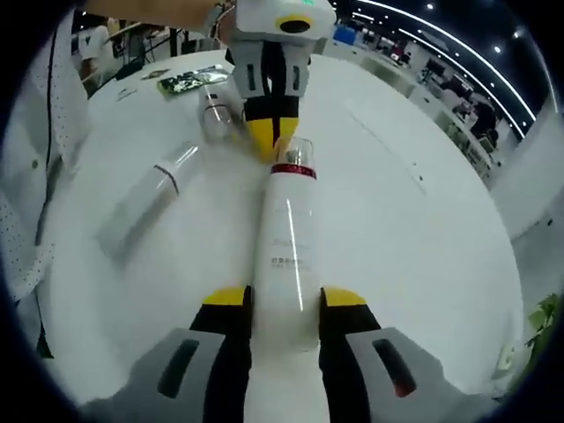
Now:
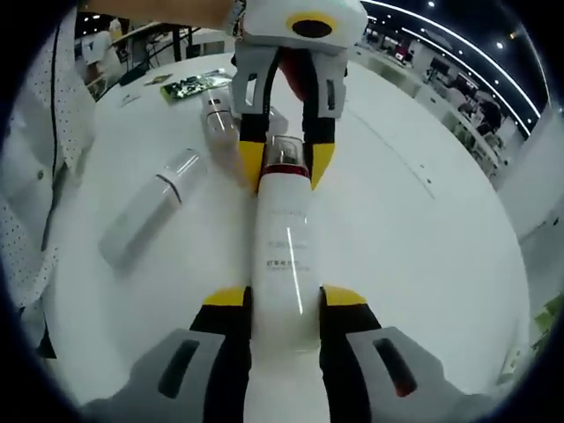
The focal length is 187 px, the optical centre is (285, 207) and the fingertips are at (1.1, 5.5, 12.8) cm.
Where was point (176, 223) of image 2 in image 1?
[174, 213]
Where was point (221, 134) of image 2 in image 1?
[219, 127]
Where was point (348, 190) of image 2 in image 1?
[341, 185]
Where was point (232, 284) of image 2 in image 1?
[232, 282]
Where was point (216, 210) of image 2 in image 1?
[214, 201]
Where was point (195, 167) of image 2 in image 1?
[193, 159]
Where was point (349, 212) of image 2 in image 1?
[342, 207]
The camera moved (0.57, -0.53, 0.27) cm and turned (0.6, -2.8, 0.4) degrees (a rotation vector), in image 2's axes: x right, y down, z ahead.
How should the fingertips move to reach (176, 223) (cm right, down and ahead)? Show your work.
Match in image 1: (174, 213)
Lens distortion: noticeable, but triangulation still works here
Corrected for the turn = (174, 213) rotated by (-0.6, 2.8, -0.4) degrees = (186, 215)
Shift in x = 186 - 176 = 10 px
Pixels from centre = 186 - 285 = -99 px
Depth = (focal length × move right - pixels from centre × move ahead) / shift = (187 × 0.57 - (-99) × 0.27) / 10 = (106.59 - (-26.73)) / 10 = 133.32 / 10 = 13.3 cm
Right of the camera ≈ -8.8 cm
Down from the camera ≈ 1.3 cm
From the fingertips = (right, down, depth) - fingertips = (-8.8, 1.3, 13.3) - (1.1, 5.5, 12.8) = (-9.9, -4.2, 0.5) cm
Would the fingertips close on that exact spot? no
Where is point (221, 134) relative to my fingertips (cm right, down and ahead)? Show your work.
Match in image 1: (219, 127)
Lens distortion: too large to triangulate
Estimated depth ≈ 18.7 cm
Right of the camera ≈ -7.1 cm
Down from the camera ≈ -8.1 cm
From the fingertips = (right, down, depth) - fingertips = (-7.1, -8.1, 18.7) - (1.1, 5.5, 12.8) = (-8.2, -13.6, 5.9) cm
Would the fingertips close on that exact spot? no
